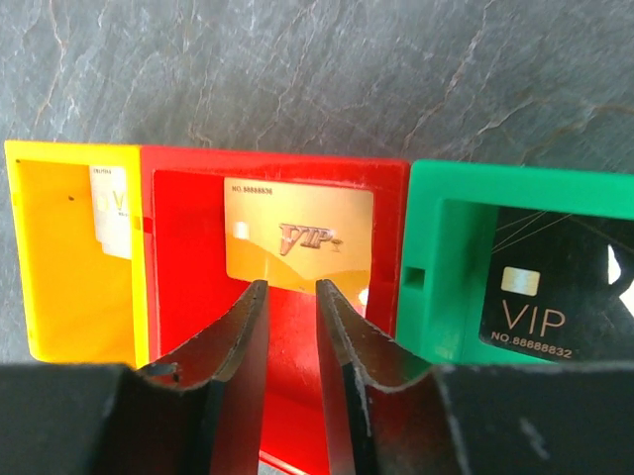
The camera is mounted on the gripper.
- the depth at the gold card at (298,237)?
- I'd estimate 0.200 m.
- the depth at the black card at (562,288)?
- I'd estimate 0.144 m.
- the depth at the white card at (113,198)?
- I'd estimate 0.265 m.
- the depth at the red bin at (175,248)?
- I'd estimate 0.198 m.
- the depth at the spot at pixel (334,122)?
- I'd estimate 0.222 m.
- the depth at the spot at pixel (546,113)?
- I'd estimate 0.177 m.
